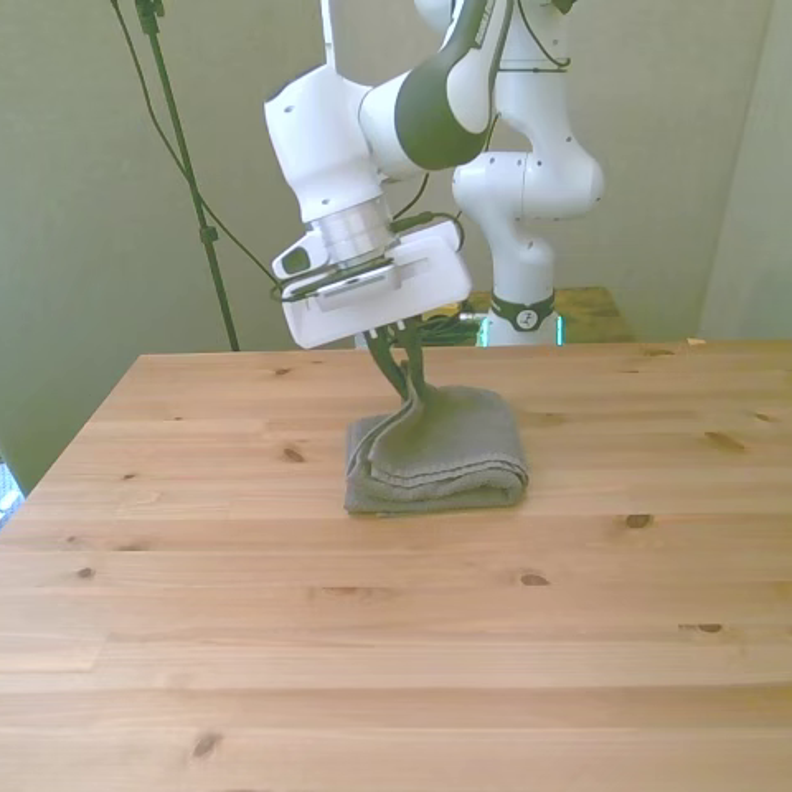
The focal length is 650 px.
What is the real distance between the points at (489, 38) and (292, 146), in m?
0.23
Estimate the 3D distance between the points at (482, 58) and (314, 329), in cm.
31.8
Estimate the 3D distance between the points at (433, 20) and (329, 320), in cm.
37.7
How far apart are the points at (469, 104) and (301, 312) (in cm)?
26.7
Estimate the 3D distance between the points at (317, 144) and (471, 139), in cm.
14.3
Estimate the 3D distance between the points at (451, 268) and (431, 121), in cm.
14.0
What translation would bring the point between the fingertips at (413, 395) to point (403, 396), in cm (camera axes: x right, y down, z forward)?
-1.1, 0.2, -1.0
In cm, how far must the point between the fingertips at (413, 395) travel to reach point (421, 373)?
3.1
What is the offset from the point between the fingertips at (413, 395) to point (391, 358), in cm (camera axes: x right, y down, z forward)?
-2.4, -4.0, -1.5
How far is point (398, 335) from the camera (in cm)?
70.5
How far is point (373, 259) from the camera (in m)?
0.66
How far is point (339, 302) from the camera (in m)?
0.69
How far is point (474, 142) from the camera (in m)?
0.62
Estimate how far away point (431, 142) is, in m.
0.61
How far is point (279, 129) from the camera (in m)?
0.61
